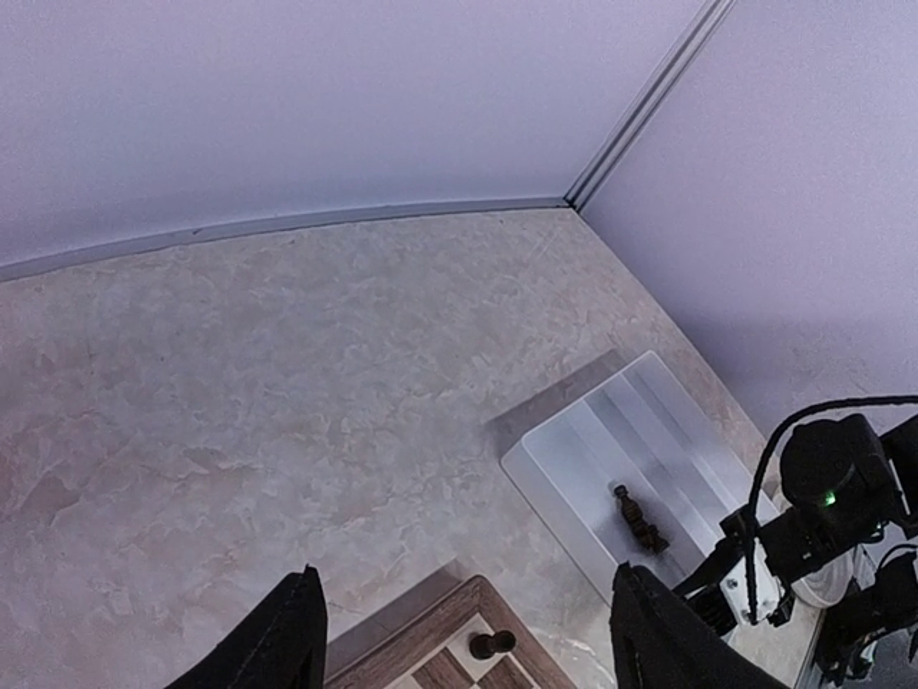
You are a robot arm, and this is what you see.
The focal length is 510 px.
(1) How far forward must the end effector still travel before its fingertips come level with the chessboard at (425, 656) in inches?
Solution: 3.6
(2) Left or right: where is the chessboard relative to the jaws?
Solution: left
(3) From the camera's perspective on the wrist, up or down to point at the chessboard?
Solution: down
